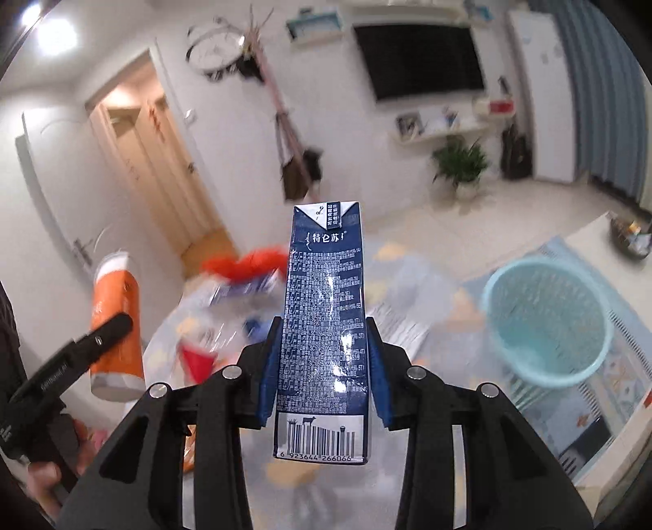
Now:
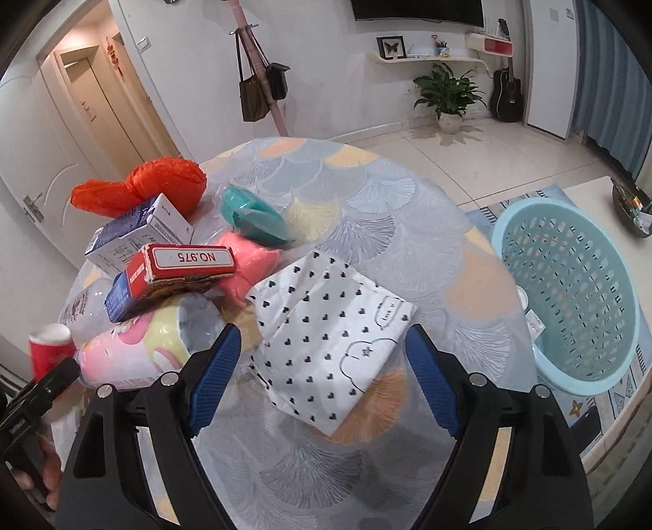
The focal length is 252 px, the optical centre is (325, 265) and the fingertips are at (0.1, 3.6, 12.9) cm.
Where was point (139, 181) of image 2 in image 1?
[262, 262]
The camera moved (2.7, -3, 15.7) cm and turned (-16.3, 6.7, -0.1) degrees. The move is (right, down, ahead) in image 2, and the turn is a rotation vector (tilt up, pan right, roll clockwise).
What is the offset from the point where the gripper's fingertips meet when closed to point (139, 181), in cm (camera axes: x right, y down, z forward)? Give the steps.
Match in image 1: (262, 262)
Lens distortion: too large to triangulate
Depth by eye ≈ 16.9 cm
Right of the camera ≈ -16.5 cm
Down from the camera ≈ -7.5 cm
From the fingertips = (right, down, depth) - fingertips = (-16.5, -7.5, 16.9) - (0.1, 3.6, 12.9) = (-16.6, -11.1, 4.0) cm
Between the fingers? no
